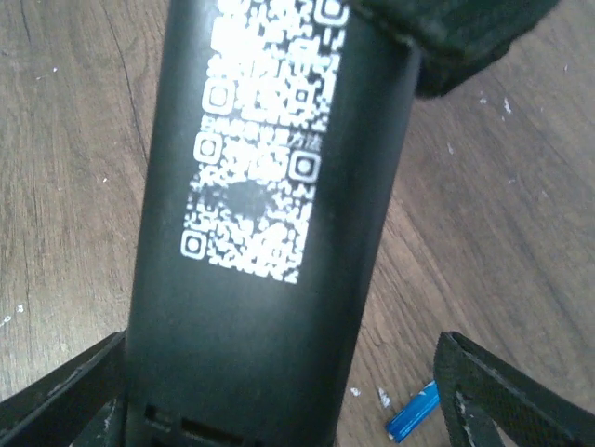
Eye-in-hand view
The approach depth from the fingertips to the small blue battery is about 6.5 centimetres.
Taken left-right from the claw, the small blue battery is located 6.8 centimetres to the right.
According to the wrist camera, the small blue battery sits relative to the claw's center line at 9.7 centimetres down.
